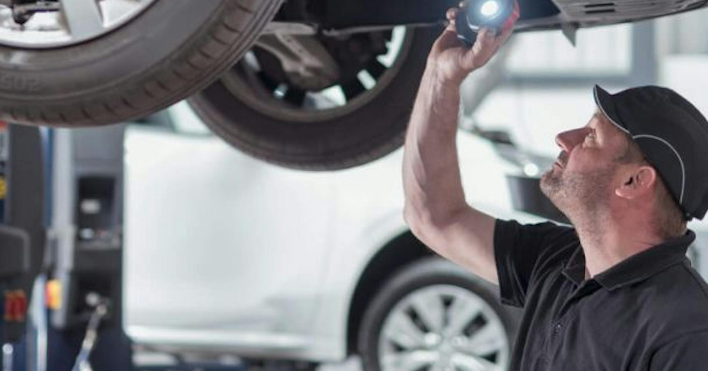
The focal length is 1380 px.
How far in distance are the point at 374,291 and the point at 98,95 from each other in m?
3.68

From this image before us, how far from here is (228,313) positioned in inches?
202

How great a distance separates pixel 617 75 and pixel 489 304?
318 centimetres

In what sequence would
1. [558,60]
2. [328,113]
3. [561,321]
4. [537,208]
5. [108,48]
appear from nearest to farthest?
[108,48] < [561,321] < [328,113] < [537,208] < [558,60]

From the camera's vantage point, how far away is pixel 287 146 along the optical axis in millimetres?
2846

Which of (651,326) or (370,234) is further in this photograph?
(370,234)

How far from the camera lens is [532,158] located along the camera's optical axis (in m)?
5.41

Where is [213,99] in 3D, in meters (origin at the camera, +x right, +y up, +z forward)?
(-0.29, 0.18, 2.85)

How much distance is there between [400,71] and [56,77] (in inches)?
49.0

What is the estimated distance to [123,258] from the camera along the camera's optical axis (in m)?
4.53

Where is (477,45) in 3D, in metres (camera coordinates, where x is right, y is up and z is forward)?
(0.19, 0.22, 2.13)

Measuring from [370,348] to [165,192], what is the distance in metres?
0.96

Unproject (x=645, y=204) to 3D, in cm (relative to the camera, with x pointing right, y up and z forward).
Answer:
(42, -3, 205)

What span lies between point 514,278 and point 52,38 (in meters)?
0.99

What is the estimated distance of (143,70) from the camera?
1.64m

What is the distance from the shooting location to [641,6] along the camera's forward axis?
7.44ft

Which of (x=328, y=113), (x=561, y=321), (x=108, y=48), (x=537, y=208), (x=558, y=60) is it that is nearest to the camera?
(x=108, y=48)

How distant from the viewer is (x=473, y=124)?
5.36 m

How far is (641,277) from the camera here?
199cm

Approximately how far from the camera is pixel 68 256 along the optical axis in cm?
429

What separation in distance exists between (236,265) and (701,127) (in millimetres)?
3194

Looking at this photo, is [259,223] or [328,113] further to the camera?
[259,223]

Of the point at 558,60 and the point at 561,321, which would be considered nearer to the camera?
the point at 561,321
